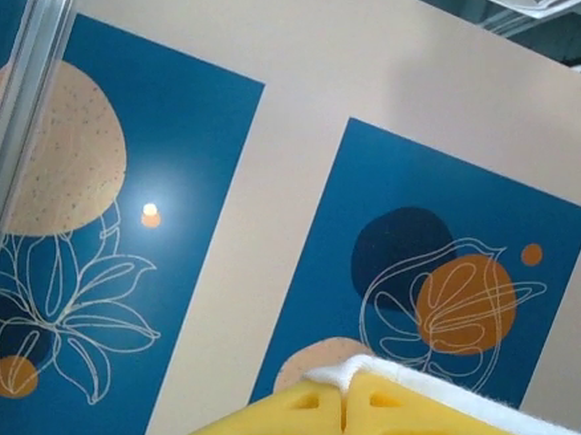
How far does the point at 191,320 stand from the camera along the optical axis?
73.4cm

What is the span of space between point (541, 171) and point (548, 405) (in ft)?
1.23

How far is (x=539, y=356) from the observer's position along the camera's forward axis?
791 mm

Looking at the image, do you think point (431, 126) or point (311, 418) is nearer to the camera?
point (311, 418)

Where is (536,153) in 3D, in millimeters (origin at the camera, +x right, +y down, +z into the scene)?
(366, -96, 744)

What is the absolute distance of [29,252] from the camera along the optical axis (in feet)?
2.31

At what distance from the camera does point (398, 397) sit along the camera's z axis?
8.0cm

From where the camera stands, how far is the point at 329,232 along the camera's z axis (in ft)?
2.40

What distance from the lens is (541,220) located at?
75.9 cm

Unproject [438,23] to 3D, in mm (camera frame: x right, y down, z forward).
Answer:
(206, -271, 704)

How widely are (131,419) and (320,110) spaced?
19.70 inches

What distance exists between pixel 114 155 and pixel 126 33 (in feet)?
0.51

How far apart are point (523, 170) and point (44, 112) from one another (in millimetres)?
660

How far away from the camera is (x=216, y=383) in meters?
0.75

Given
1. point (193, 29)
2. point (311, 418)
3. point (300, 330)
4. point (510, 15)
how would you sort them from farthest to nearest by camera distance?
point (510, 15) → point (300, 330) → point (193, 29) → point (311, 418)

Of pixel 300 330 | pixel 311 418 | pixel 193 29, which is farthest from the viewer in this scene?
pixel 300 330

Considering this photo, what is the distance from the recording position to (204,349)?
0.74 meters

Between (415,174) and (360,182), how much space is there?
82 millimetres

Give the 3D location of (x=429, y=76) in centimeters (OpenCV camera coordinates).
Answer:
(19.5, -19.8, 71.4)

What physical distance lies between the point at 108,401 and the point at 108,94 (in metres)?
0.41

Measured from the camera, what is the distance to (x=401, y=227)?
0.74m

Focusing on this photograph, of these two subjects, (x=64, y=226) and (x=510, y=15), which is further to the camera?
(x=510, y=15)

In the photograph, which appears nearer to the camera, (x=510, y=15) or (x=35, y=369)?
(x=35, y=369)
